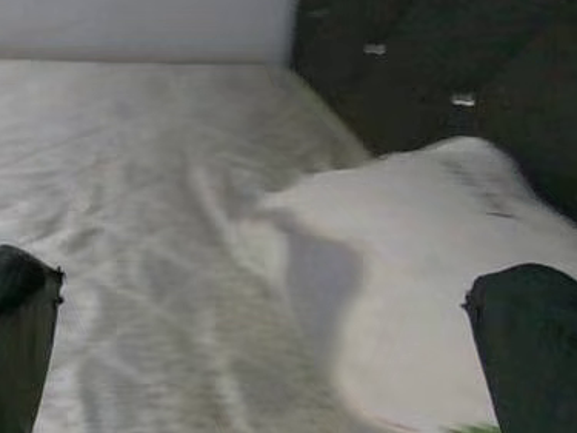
How far is the spot at pixel (80, 375) from me, looking through this camera? Measure in centimeters.
56.2 cm
Give the depth of the spot at pixel (483, 194) relative to the camera. Measure in centimeters.
63.7 cm
Quick one: depth of the spot at pixel (356, 131)? Measure in centimeters.
112.4 cm
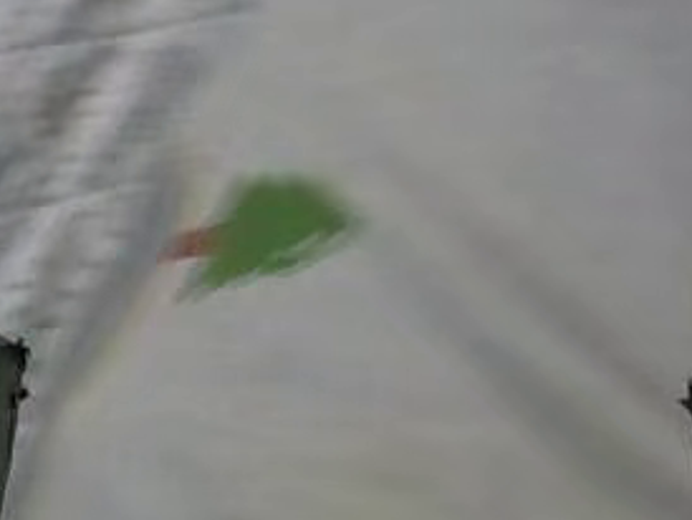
How far is the spot at pixel (82, 215) from me, looking through this camera? Measure in centimeters.
41.6 cm
Give the depth of the spot at pixel (566, 54) relative to the camera. Measure in centimeters.
25.2 cm
Quick one: depth of the spot at pixel (16, 64)? Measure in centimeters.
47.1 cm
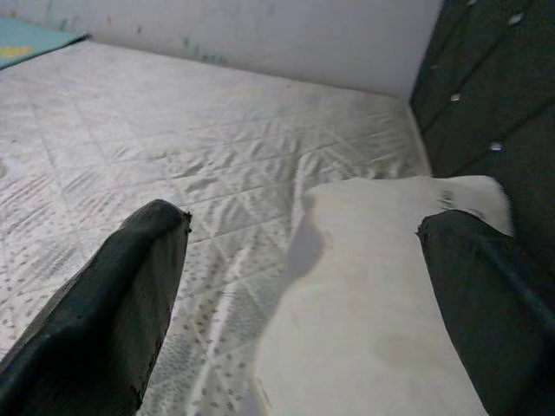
How far is the spot at pixel (380, 124) from me, looking through this camera? Measure in centimeters.
100.7 cm
Give the depth of the spot at pixel (355, 335) relative to the camera. Measure in centimeters.
31.0 cm
Quick one: depth of the spot at pixel (299, 225)? Measure in centimeters.
51.1 cm
